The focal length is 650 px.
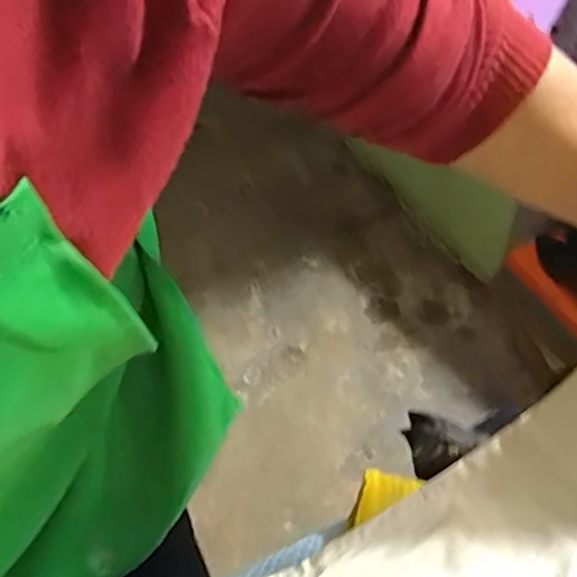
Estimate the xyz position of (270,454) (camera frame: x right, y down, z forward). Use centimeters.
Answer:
(-3.0, 31.2, 122.1)

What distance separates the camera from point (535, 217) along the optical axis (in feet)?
4.328

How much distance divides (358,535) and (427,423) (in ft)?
0.549

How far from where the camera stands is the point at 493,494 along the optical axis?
515 mm

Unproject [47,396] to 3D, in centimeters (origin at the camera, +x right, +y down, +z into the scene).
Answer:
(-8.5, 4.0, 24.9)

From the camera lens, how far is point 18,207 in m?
0.206

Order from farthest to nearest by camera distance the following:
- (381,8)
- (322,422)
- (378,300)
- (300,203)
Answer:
1. (300,203)
2. (378,300)
3. (322,422)
4. (381,8)

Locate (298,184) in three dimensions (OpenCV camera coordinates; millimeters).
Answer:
(33, -274, 1767)

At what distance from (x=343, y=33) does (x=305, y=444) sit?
1.043 meters

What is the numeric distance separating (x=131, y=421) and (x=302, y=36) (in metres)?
0.345

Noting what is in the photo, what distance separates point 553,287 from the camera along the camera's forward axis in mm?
1255

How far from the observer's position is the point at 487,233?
1.442m

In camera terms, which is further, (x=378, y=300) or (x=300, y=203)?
(x=300, y=203)

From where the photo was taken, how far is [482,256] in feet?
4.818

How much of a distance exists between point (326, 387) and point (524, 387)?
42.1 centimetres

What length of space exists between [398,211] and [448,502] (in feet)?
4.144

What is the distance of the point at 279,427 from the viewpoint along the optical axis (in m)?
1.266

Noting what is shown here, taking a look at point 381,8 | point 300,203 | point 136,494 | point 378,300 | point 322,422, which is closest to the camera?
point 381,8

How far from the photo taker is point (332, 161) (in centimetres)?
182.5

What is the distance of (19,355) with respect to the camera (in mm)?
225

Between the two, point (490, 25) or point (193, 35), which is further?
point (490, 25)

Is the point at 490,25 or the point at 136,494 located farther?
the point at 136,494

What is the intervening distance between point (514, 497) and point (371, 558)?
0.128 meters
